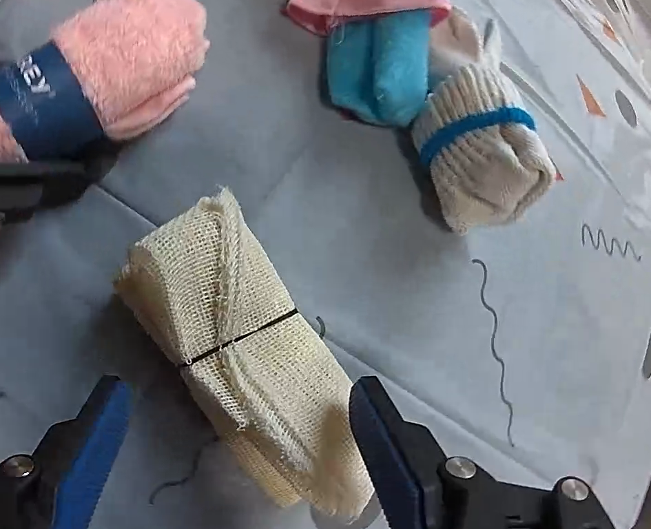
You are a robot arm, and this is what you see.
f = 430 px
What's the distance to the spot at 577,350 from the camera position?
1. 14.2 centimetres
2. 20.0 centimetres
2

From the spot at 577,350, how far is the spot at 41,78?
1. 12.8 centimetres
2. 26.8 centimetres
2

How far is the spot at 34,506 from me, looking through this camera?
1. 2.2 centimetres
2. 3.4 centimetres
3. 5.3 centimetres
3

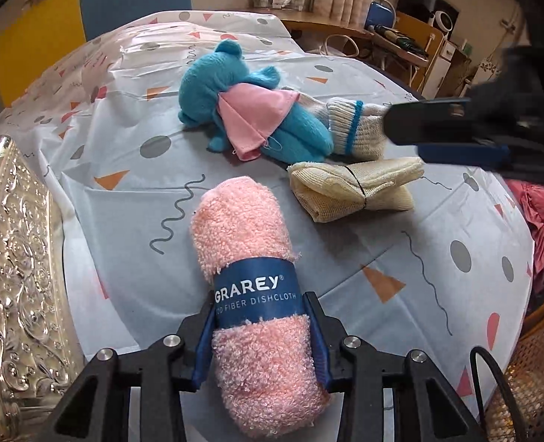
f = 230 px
What's the distance to the spot at 127,282 from the camera position?
1. 11.8 centimetres
2. 5.4 centimetres
3. 8.0 centimetres
4. 3.7 centimetres
1

From the spot at 333,224, how far is the spot at 175,230?
1. 19.7 centimetres
2. 10.7 centimetres
2

How far is the spot at 175,230 from me, looking through this camera?
1. 7.7 centimetres
2. 14.3 centimetres
3. 26.3 centimetres
2

